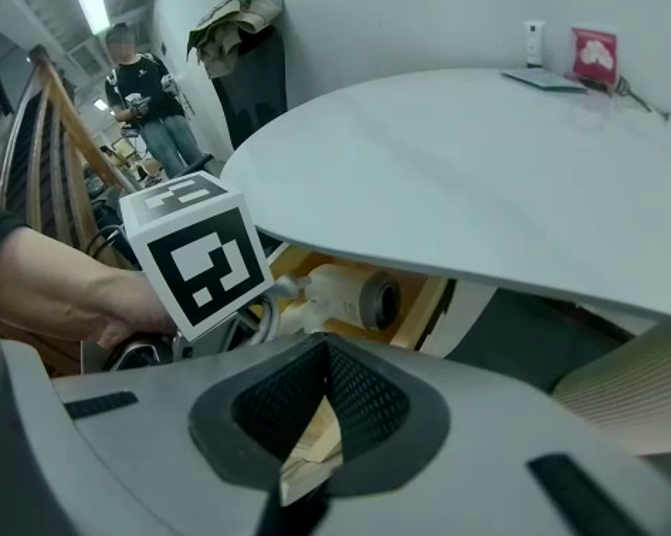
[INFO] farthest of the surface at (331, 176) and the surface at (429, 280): surface at (429, 280)
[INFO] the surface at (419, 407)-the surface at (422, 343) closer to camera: surface at (419, 407)
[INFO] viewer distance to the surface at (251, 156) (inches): 9.7
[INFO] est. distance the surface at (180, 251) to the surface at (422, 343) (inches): 11.6
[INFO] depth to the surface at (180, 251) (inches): 3.7
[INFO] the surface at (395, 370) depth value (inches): 3.2
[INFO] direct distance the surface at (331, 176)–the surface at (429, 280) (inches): 6.0
